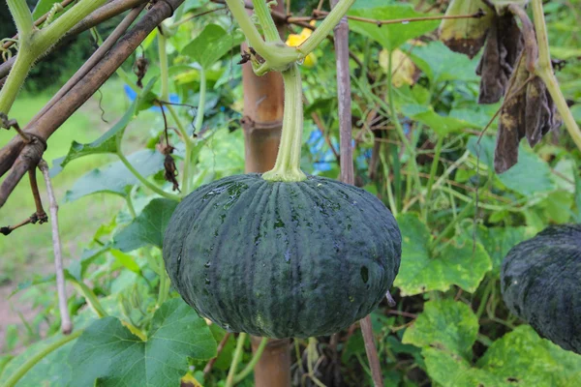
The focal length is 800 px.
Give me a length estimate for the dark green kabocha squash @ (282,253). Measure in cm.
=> 17 centimeters
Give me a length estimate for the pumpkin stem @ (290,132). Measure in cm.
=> 8 centimeters
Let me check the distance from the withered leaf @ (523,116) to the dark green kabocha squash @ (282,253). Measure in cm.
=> 37 centimeters
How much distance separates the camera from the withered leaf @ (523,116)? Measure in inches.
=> 31 inches
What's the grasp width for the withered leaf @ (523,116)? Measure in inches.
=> 2 inches
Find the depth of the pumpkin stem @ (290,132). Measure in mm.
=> 574 millimeters
